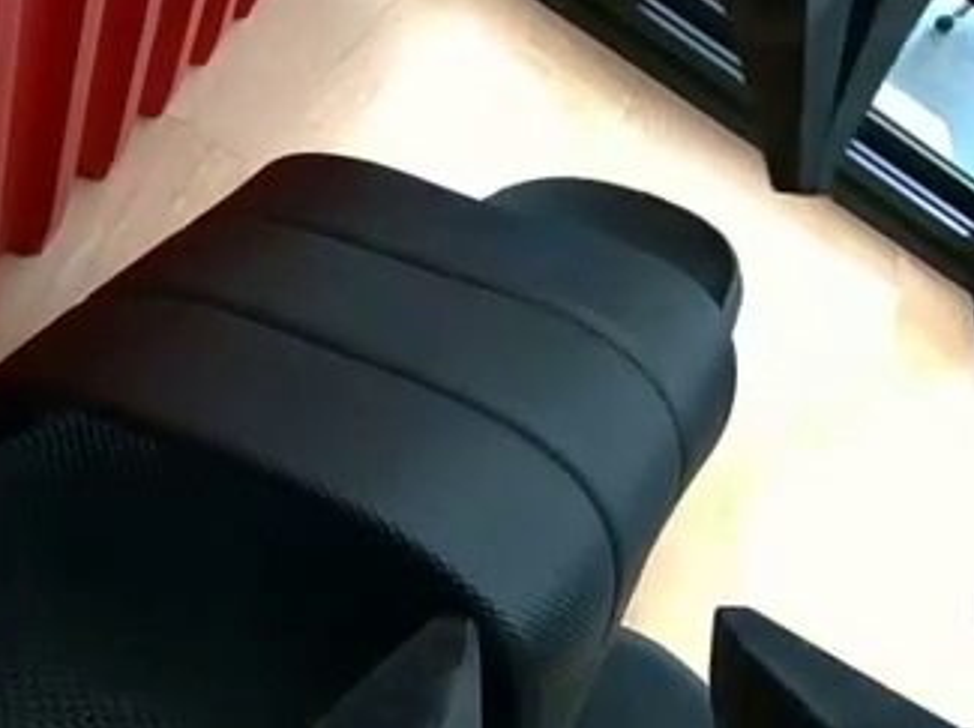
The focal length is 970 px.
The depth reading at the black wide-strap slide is 0.11 meters.
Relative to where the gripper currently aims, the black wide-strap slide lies 0.05 meters left and 0.01 meters down.
